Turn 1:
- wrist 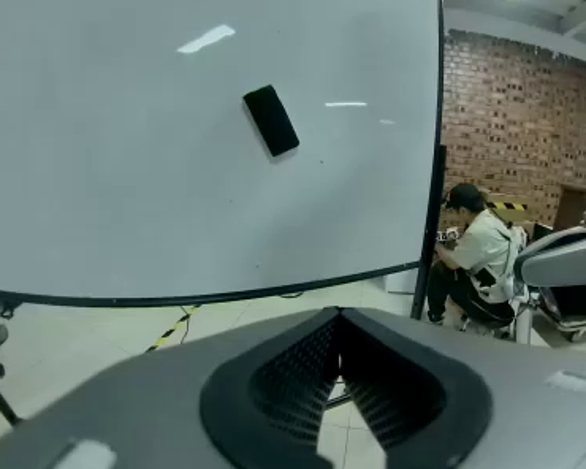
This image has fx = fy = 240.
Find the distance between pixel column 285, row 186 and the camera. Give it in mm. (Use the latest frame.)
423 mm
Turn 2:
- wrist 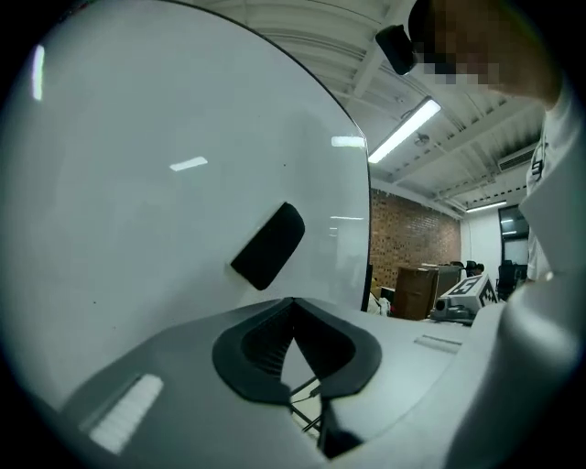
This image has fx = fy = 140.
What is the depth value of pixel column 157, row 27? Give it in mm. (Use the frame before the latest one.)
281 mm
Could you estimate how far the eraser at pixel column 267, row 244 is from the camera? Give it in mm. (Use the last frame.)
189 mm
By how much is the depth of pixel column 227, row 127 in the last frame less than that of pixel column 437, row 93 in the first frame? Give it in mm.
303 mm
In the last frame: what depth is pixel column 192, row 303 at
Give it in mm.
124 mm
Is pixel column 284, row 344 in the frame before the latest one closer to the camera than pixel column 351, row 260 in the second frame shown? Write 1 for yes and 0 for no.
1
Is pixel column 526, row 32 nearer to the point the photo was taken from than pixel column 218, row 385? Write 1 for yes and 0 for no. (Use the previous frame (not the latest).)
0
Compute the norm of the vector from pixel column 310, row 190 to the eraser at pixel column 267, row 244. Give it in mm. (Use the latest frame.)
137 mm
